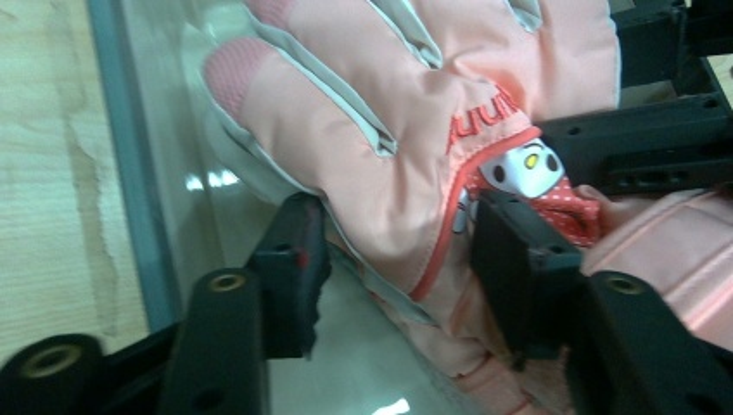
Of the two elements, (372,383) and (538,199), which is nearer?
(538,199)

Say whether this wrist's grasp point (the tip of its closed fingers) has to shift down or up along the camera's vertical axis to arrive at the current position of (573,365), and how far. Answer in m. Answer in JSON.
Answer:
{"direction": "down", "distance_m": 0.022}

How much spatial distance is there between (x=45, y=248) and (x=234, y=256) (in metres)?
0.069

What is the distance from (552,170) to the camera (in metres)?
0.104

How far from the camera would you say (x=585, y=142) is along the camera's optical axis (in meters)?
0.121

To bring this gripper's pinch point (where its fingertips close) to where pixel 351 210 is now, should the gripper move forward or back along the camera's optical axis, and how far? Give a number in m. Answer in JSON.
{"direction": "back", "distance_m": 0.022}

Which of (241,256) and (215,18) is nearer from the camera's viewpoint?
(241,256)

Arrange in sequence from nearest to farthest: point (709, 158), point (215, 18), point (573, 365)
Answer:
point (573, 365) < point (709, 158) < point (215, 18)

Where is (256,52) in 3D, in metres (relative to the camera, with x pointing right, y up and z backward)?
(-0.028, 0.039, -0.094)

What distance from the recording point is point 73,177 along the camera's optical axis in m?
0.150

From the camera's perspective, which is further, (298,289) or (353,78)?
(353,78)

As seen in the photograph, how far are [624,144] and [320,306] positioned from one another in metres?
0.128

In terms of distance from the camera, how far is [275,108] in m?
0.092

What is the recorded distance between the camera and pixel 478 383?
11.3 cm

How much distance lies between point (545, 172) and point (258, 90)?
7.9cm

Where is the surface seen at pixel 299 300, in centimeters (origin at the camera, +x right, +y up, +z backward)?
(-1.3, -1.8, -7.3)

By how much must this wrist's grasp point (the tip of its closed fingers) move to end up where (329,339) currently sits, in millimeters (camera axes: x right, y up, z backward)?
(-25, -48, -45)

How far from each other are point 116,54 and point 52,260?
101 millimetres

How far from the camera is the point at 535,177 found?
0.333ft

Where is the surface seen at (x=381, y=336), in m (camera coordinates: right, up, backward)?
(0.006, -0.056, -0.165)

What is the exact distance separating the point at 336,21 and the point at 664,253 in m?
0.102

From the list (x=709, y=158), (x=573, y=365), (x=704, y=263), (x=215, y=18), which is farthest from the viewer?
(x=215, y=18)

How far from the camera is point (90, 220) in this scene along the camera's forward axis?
148 millimetres

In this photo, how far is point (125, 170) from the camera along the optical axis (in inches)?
3.10

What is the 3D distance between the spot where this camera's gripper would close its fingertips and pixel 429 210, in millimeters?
23

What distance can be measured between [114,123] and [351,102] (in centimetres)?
5.4

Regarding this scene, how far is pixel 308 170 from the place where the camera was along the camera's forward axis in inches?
3.64
